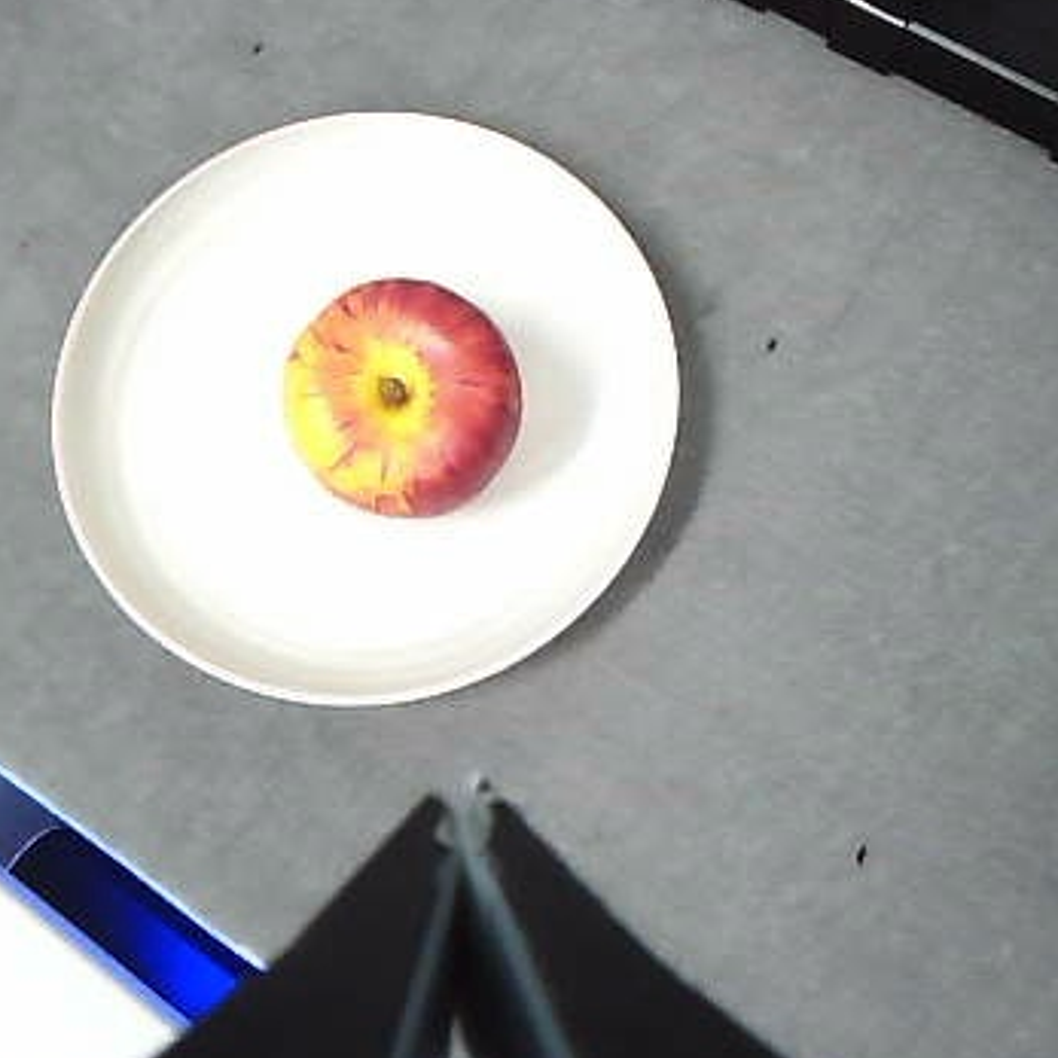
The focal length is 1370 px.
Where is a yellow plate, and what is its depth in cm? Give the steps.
Position in the image: (196, 535)
Endpoints: (56, 408), (675, 408)
Apparent size = 675 - 56 = 619 px
Real size ≈ 19.7 cm
Distance = focal length * real size / apparent size = 1370 * 19.7 / 619 = 43.6 cm
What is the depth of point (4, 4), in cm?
51.4
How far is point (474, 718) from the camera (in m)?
0.429
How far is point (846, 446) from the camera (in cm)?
44.1
